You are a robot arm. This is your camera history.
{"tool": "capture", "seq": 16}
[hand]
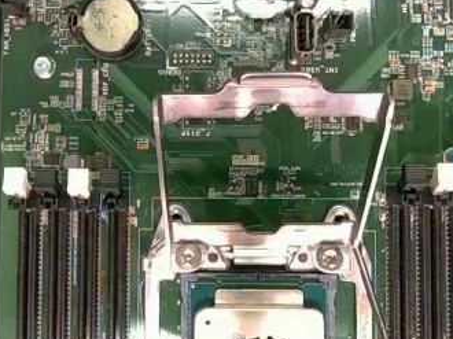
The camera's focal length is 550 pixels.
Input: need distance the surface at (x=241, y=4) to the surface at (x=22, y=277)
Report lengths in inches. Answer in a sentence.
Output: I get 4.7 in.
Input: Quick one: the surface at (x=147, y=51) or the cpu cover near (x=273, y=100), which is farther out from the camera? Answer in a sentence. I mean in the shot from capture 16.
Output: The more distant is the surface at (x=147, y=51).
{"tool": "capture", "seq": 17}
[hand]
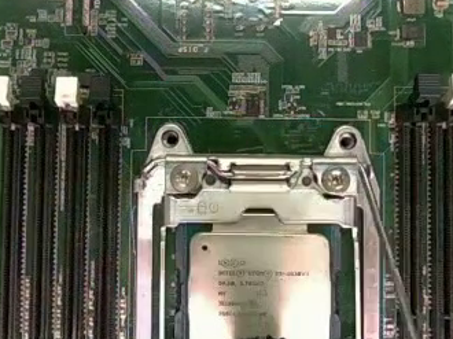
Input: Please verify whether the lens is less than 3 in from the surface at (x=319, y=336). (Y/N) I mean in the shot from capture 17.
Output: N
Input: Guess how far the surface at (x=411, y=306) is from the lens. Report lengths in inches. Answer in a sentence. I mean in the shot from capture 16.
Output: The camera is 7.2 in from the surface at (x=411, y=306).
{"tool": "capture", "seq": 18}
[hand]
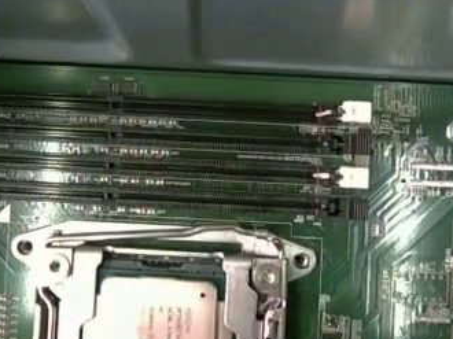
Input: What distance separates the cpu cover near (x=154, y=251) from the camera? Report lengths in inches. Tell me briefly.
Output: Close to 7.2 in.
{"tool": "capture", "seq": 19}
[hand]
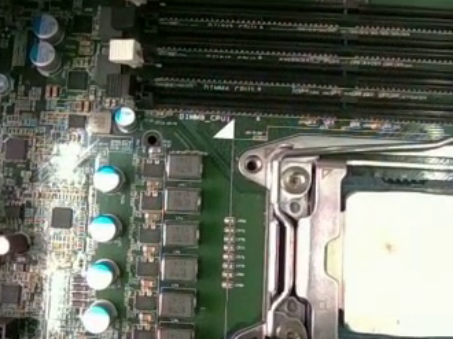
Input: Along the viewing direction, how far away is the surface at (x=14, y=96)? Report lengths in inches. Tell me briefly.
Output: Approximately 6.7 in.
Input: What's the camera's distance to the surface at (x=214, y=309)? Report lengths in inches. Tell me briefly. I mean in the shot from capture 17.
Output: Somewhere near 6.5 in.
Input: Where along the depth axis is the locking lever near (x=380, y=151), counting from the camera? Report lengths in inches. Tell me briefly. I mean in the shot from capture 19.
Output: Roughly 6.8 in.
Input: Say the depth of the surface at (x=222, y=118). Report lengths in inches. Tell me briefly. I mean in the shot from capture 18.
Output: 7.3 in, roughly.
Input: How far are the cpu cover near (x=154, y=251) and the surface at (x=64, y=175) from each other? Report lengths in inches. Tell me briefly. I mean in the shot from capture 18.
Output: approx 1.6 in
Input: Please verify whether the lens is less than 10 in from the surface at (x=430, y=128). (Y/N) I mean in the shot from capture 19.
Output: Y
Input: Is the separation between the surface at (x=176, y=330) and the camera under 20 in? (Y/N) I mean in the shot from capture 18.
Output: Y
